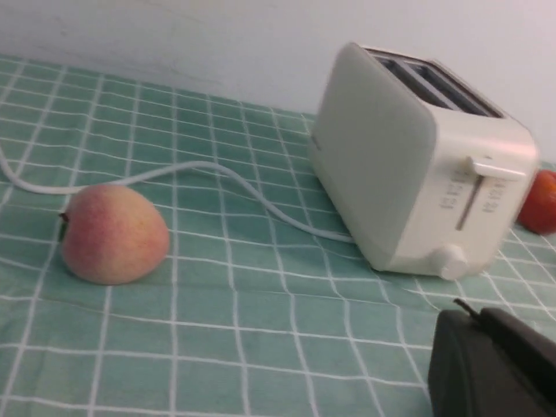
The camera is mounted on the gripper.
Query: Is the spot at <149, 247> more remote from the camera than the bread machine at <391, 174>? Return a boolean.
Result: false
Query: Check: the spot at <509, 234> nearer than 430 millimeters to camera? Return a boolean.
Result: false
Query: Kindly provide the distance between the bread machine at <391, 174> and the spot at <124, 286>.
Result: 244 millimeters
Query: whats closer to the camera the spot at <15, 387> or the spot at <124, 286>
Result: the spot at <15, 387>
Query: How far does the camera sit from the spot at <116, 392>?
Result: 310 millimeters
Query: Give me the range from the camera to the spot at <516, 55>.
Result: 828 millimeters
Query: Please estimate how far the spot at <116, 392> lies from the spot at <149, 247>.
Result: 103 millimeters
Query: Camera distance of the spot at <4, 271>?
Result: 356 millimeters
